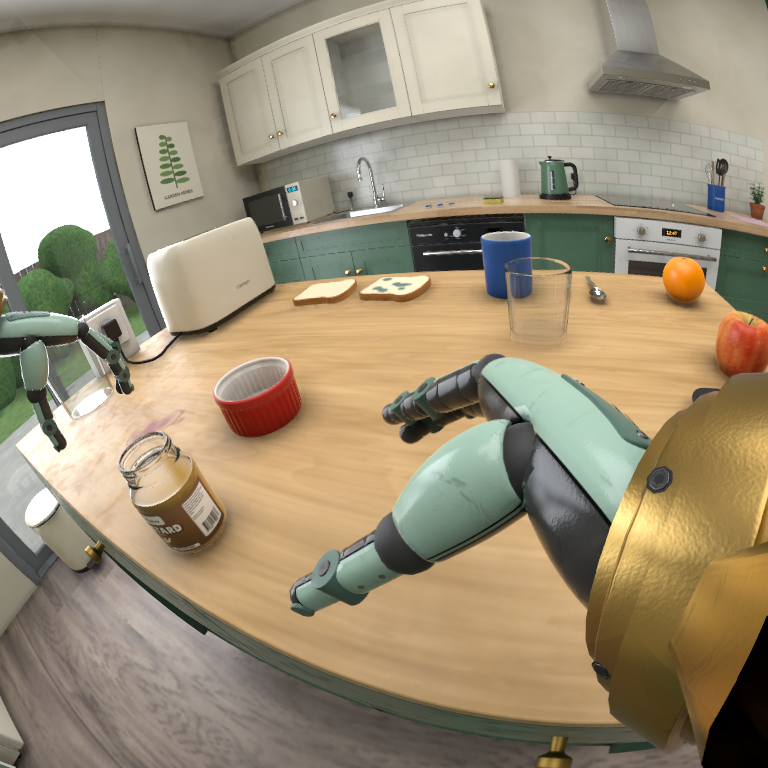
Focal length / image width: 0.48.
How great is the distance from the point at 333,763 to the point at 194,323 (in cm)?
113.9

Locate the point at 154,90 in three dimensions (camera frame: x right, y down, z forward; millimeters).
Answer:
(-1432, -1832, 1435)

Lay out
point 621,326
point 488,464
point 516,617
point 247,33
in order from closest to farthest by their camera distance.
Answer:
point 488,464 < point 516,617 < point 621,326 < point 247,33

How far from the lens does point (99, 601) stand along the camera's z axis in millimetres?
1032

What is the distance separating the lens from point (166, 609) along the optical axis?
3.371 feet

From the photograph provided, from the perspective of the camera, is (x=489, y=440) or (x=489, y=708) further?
(x=489, y=708)

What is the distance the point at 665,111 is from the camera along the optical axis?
4.174 ft

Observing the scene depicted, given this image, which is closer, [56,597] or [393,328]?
[393,328]

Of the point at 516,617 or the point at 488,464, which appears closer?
the point at 488,464

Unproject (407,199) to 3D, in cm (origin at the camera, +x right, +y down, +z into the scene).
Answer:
(15.8, -124.0, 224.5)

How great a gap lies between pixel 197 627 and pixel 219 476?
3.058 feet

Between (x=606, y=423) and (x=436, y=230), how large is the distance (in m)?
1.868

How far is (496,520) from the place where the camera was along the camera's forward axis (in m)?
0.074

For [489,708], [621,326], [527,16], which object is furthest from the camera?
[527,16]

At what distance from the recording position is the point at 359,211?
7.508 ft

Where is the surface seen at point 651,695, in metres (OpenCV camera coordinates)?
(0.031, 0.036, 0.023)

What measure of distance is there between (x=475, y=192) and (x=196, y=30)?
94.15 inches

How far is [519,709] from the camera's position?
0.121m

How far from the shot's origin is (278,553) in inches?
9.11

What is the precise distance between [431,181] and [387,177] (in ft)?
1.001

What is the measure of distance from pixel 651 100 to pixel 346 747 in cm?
319.0

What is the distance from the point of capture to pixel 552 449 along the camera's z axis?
6.5 centimetres

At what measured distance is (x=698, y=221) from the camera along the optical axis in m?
1.155
